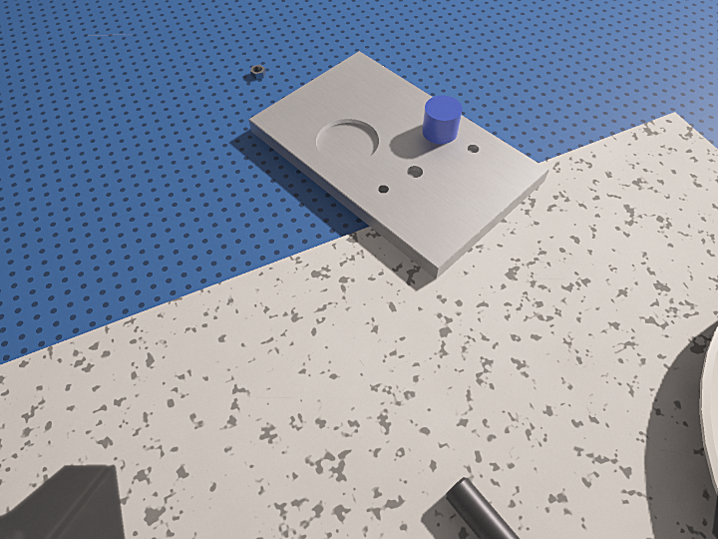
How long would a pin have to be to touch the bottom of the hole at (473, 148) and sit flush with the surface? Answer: 0.3 centimeters.
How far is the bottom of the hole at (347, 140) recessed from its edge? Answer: 0.3 centimeters.
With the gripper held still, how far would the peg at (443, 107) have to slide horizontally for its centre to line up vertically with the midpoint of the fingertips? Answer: 24.5 centimeters.
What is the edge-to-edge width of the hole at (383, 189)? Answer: 0.6 centimeters.
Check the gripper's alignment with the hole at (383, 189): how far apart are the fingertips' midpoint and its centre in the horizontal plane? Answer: 19.4 centimeters.
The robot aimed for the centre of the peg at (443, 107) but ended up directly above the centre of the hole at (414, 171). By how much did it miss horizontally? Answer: 3.9 centimeters.
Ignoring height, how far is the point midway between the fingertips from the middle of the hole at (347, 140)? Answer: 23.5 centimeters.
